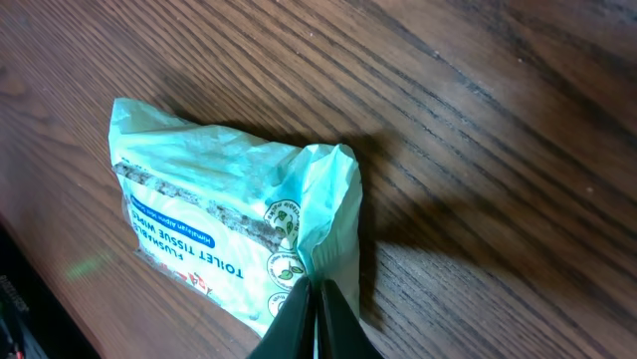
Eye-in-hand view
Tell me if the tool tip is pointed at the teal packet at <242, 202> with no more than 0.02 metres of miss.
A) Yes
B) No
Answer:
B
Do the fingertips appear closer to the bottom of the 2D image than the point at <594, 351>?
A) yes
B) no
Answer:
B
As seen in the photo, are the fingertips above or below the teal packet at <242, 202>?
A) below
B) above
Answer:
A
